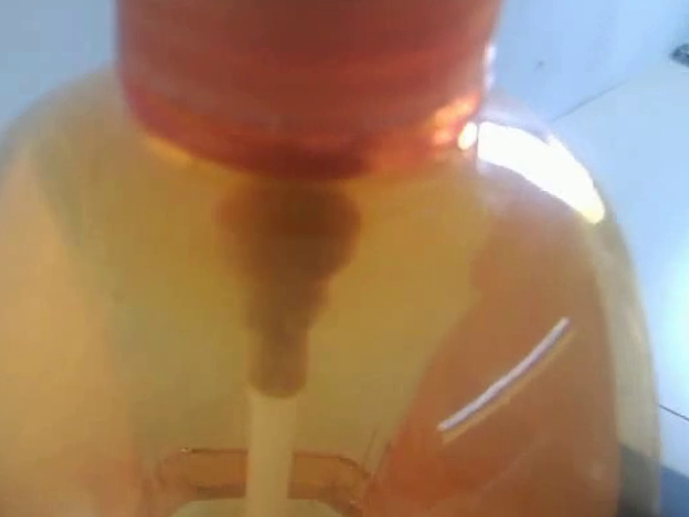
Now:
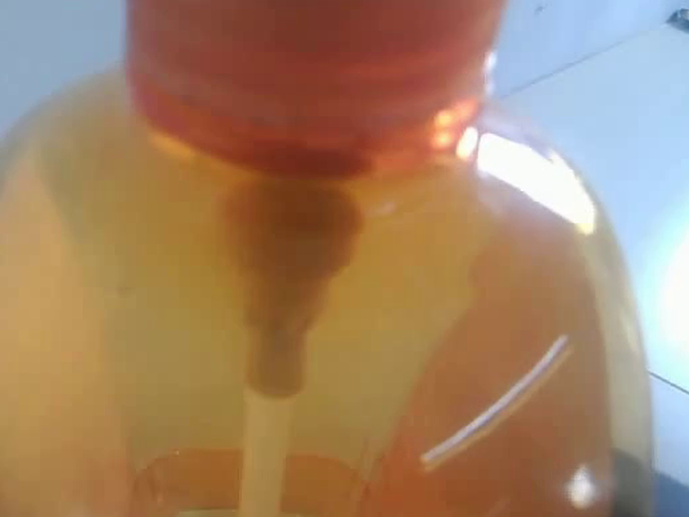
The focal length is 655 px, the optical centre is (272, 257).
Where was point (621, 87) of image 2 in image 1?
[626, 125]
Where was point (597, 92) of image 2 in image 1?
[603, 132]
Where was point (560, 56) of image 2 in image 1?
[565, 102]
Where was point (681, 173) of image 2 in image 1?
[684, 206]
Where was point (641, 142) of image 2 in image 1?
[646, 178]
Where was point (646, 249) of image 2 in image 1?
[652, 281]
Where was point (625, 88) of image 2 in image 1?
[630, 126]
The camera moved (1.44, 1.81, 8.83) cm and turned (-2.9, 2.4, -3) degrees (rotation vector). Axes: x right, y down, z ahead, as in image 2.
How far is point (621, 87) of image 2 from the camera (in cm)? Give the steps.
In image 1: (626, 125)
Lens distortion: small
Without the rotation = (626, 125) rotated by (2.9, -2.4, 3) degrees = (602, 111)
Parallax in y = 111 − 87 = 24 px
Pixels from centre = 111 − 257 = -146 px
Depth = (focal length × move down − pixels from centre × move ahead) / parallax = (655 × 1.81 − (-146) × 8.83) / 24 = (1185.55 − (-1289.18)) / 24 = 2474.73 / 24 = 103.1 cm
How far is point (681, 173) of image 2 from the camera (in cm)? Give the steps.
In image 1: (684, 206)
Lens distortion: small
Without the rotation = (684, 206) rotated by (2.9, -2.4, 3) degrees = (651, 195)
Parallax in x = 651 − 681 = -30 px
Pixels from centre = 651 − 272 = 379 px
Depth = (focal length × move right − pixels from centre × move ahead) / parallax = (655 × 1.44 − 379 × 8.83) / (-30) = (943.2 − 3346.57) / (-30) = -2403.37 / (-30) = 80.1 cm
